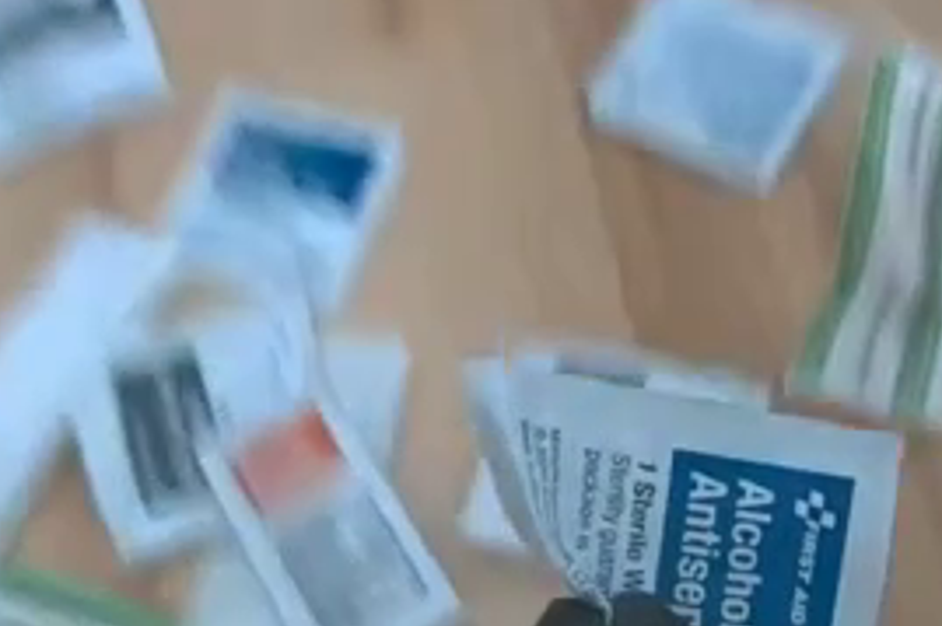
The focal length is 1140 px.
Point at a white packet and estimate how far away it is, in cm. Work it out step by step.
Pixel: (719, 75)
Edges: (624, 33), (810, 115)
Apparent size = √((810 - 624)² + (115 - 33)²) = 203 px
True size ≈ 5.0 cm
Distance = focal length × true size / apparent size = 1140 × 5.0 / 203 = 28.1 cm
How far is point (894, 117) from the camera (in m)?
0.251
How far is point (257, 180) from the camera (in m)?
0.272
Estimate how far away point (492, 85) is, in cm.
27.6
